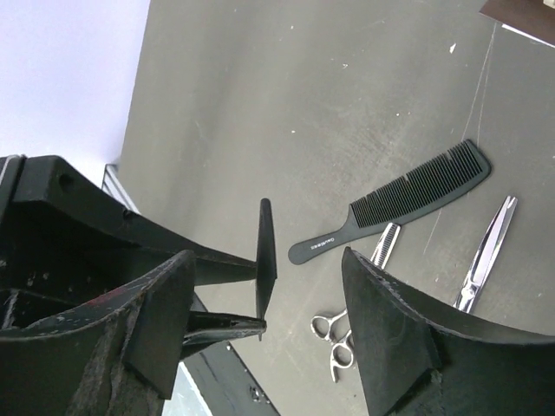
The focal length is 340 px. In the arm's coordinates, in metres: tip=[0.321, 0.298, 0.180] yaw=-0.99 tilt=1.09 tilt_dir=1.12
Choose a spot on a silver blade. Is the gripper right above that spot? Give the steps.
Silver blade: at (388, 238)
Going straight down, the gripper lands at: (416, 237)
Offset right in the image ≈ -0.022 m
Offset up in the image ≈ -0.003 m
Image right, in the arm's axes = (cos(yaw), sin(yaw)) = (cos(-0.99), sin(-0.99)) = (0.549, -0.836)
Image up, in the arm's axes = (-sin(yaw), cos(yaw)) = (0.836, 0.549)
Move = offset right × image right + offset up × image up = -0.022 × (0.549, -0.836) + (-0.003) × (0.836, 0.549) = (-0.015, 0.017) m
New position = tip + move = (0.321, 0.298) + (-0.015, 0.017) = (0.306, 0.315) m
Distance to move = √((-0.015)² + 0.017²) = 0.023 m
Lined up (within 0.02 m)? 0.023 ≥ 0.02, so no
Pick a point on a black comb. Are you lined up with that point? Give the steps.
Black comb: at (432, 185)
Going straight down, the gripper lands at: (416, 237)
Offset right in the image ≈ 0.013 m
Offset up in the image ≈ 0.039 m
Image right, in the arm's axes = (cos(yaw), sin(yaw)) = (cos(-0.99), sin(-0.99)) = (0.549, -0.836)
Image up, in the arm's axes = (-sin(yaw), cos(yaw)) = (0.836, 0.549)
Move = offset right × image right + offset up × image up = 0.013 × (0.549, -0.836) + 0.039 × (0.836, 0.549) = (0.040, 0.011) m
New position = tip + move = (0.321, 0.298) + (0.040, 0.011) = (0.361, 0.309) m
Distance to move = √(0.040² + 0.011²) = 0.041 m
Lined up (within 0.02 m)? 0.041 ≥ 0.02, so no
